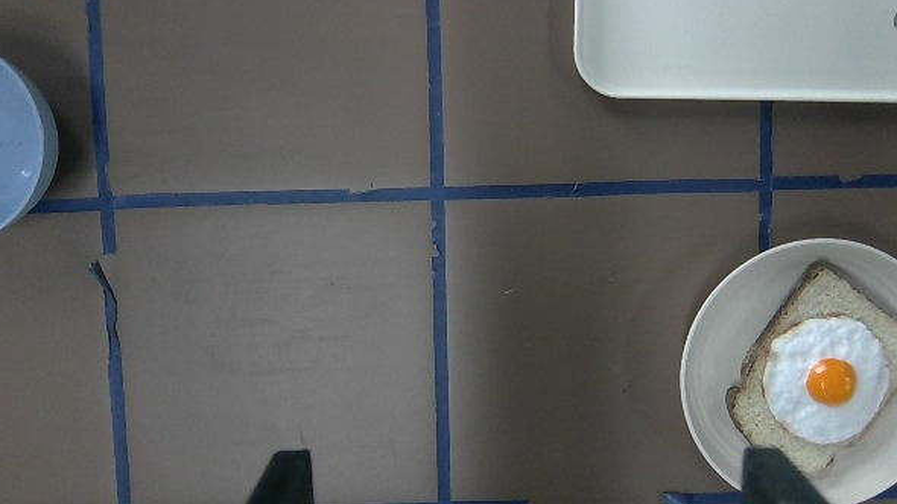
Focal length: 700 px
Right or left: which way to slide the gripper toward the bread?

The bread? right.

is the plate at pixel (x=744, y=302) left of the jaws
Answer yes or no.

no

How far must the end effector move forward until its tips are level with the plate at pixel (x=744, y=302)? Give it in inches.

About 14.0 in along the axis.

